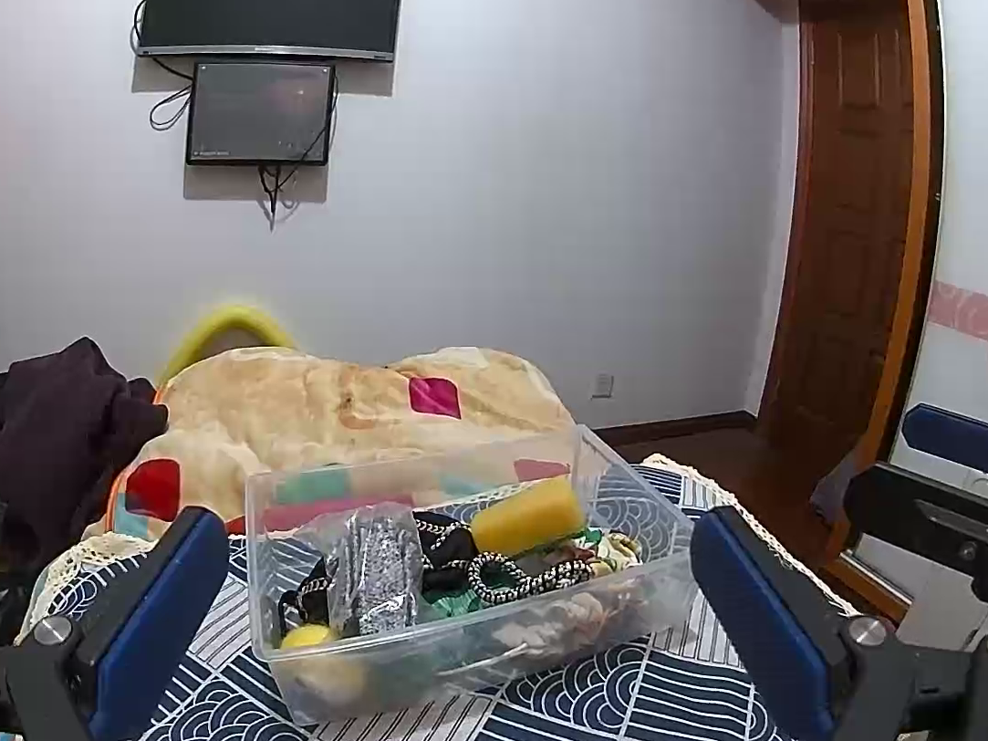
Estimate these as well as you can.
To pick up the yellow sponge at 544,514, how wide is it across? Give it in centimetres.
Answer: approx. 3.4 centimetres
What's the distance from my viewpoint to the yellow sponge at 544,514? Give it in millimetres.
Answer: approx. 311 millimetres
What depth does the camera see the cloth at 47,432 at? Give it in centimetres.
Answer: approx. 59.2 centimetres
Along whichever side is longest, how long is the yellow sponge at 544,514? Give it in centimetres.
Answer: approx. 6.4 centimetres
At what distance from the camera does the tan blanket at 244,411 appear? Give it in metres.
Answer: approx. 0.805 metres
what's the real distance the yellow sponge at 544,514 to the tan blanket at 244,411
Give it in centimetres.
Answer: approx. 62.1 centimetres
